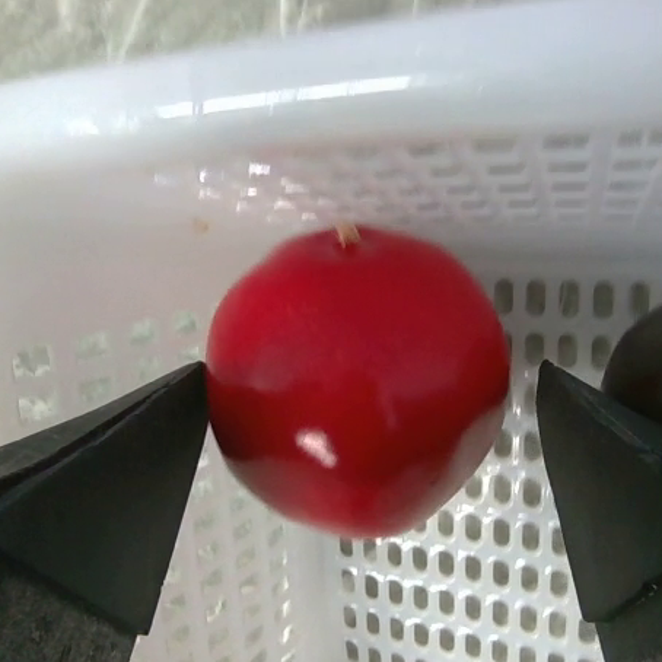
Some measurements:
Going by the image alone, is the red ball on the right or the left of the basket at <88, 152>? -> right
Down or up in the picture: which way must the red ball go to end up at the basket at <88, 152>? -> up
